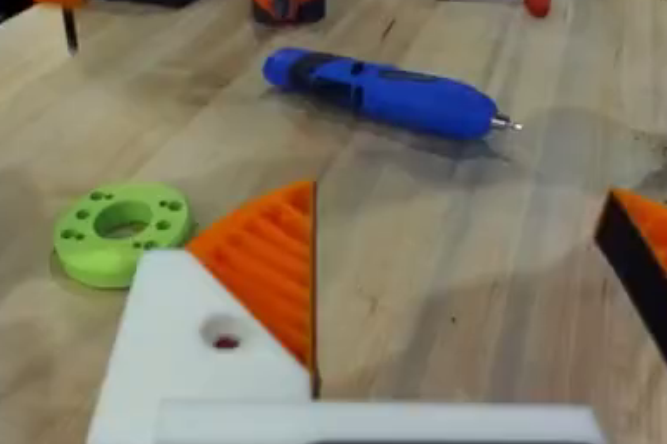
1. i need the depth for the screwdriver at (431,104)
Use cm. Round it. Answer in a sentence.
The camera is 48 cm from the screwdriver at (431,104).
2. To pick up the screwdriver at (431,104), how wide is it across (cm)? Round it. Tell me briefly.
Something like 4 cm.
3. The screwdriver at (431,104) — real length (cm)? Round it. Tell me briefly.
Around 22 cm, longest side.
